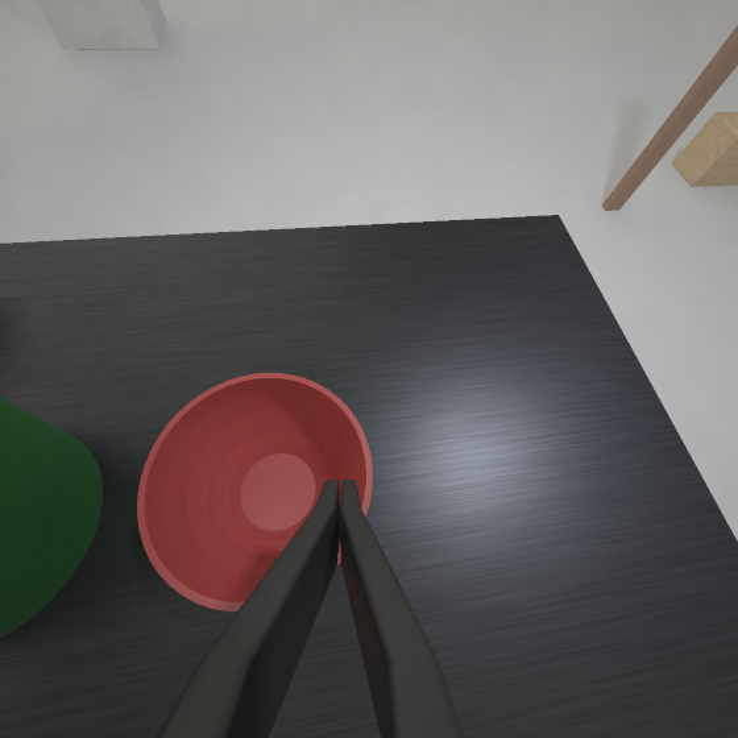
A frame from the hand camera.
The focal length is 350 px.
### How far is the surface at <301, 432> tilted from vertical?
40 degrees

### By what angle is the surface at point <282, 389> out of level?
78 degrees

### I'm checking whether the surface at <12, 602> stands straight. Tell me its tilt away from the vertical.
5 degrees

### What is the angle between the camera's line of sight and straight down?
27 degrees

